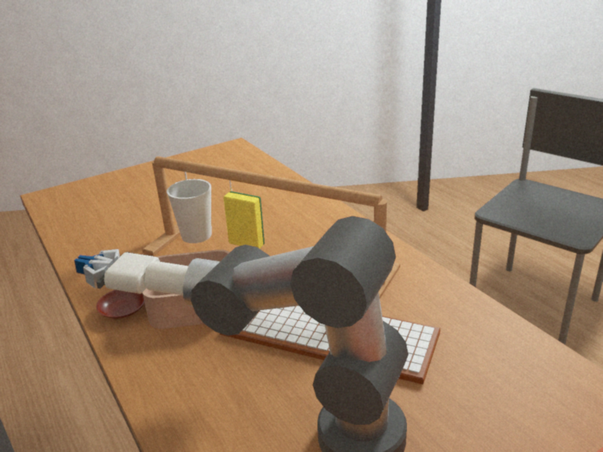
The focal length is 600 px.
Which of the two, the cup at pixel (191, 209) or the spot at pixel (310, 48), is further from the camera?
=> The spot at pixel (310, 48).
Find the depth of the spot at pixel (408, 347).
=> 97.7 cm.
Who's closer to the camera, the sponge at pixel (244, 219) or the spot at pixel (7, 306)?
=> The sponge at pixel (244, 219).
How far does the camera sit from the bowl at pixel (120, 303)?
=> 114.1 cm.
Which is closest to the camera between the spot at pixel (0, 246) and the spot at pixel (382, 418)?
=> The spot at pixel (382, 418).
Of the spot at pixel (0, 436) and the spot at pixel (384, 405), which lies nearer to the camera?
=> The spot at pixel (384, 405).
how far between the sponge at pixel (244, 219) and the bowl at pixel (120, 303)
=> 28.6 cm.
